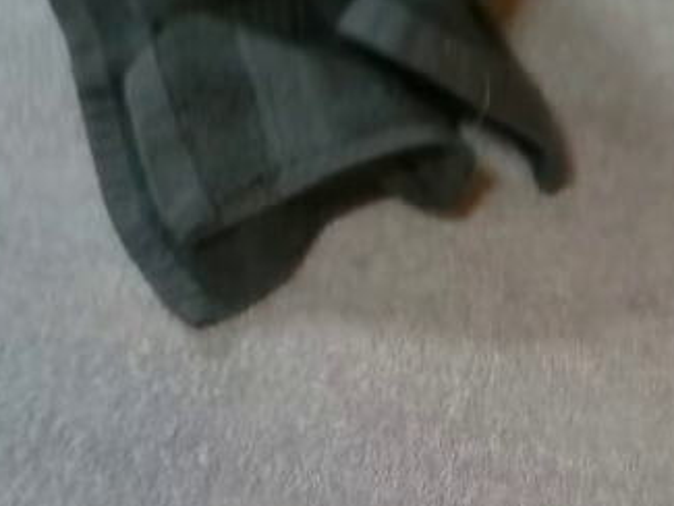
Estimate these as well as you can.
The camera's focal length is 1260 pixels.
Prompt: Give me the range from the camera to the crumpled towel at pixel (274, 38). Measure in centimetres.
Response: 50.0 cm or so.

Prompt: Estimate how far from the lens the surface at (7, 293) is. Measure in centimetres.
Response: 50.8 cm or so.

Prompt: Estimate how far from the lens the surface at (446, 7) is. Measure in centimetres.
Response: Estimated at 46.2 cm.

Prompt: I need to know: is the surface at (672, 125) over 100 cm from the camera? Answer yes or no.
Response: no

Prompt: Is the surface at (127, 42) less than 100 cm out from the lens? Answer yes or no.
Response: yes

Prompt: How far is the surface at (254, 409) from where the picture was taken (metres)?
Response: Somewhere near 0.470 m.

